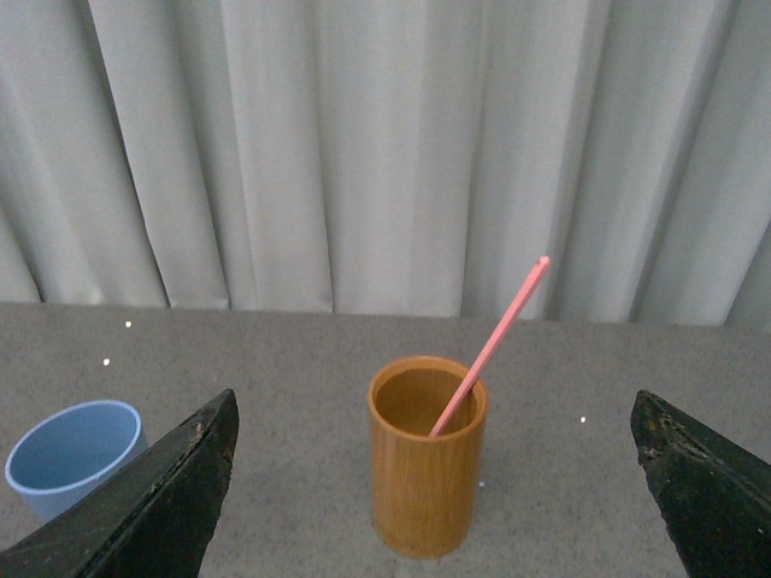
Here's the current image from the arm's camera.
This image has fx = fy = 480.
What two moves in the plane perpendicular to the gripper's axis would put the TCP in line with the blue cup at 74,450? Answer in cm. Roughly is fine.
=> 24cm to the left; 20cm down
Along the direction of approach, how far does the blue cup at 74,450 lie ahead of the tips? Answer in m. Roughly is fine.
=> roughly 0.17m
